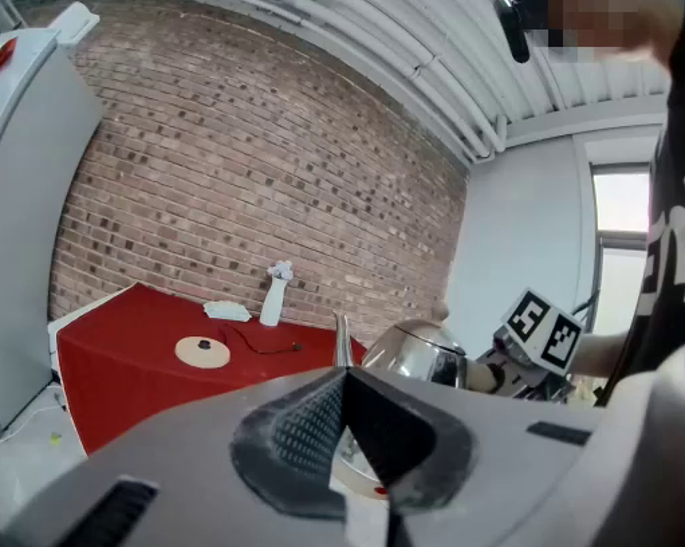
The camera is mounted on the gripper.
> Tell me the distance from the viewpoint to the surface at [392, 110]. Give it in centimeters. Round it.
129cm from the camera.
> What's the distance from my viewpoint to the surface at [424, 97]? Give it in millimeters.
1248mm.
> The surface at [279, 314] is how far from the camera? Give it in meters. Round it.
1.01m or so.
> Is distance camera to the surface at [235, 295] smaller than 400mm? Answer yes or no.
No
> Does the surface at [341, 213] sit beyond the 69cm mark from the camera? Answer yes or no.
Yes
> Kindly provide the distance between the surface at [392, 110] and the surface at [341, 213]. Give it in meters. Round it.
Looks like 0.99m.
